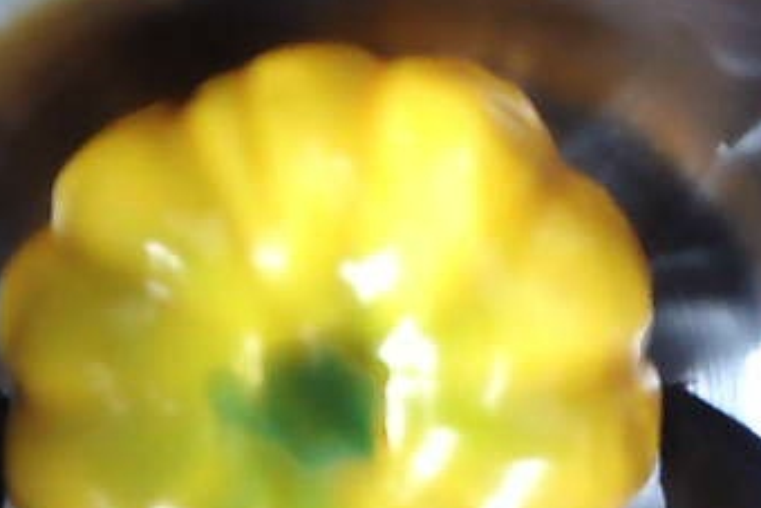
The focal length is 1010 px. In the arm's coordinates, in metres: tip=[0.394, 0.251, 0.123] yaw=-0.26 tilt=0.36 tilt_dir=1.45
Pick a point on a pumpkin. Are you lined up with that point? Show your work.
Pumpkin: pixel (330, 363)
Where the gripper would land: (341, 422)
Error right in the image ≈ 0.000 m
Error up in the image ≈ 0.012 m
Image right, in the arm's axes = (cos(yaw), sin(yaw)) = (cos(-0.26), sin(-0.26)) = (0.966, -0.257)
Image up, in the arm's axes = (-sin(yaw), cos(yaw)) = (0.257, 0.966)
Move = error right × image right + error up × image up = 0.000 × (0.966, -0.257) + 0.012 × (0.257, 0.966) = (0.003, 0.012) m
Target = tip + move = (0.394, 0.251) + (0.003, 0.012) = (0.397, 0.263) m
Distance to move = √(0.003² + 0.012²) = 0.012 m
Lined up (within 0.02 m)? 0.012 < 0.02, so yes
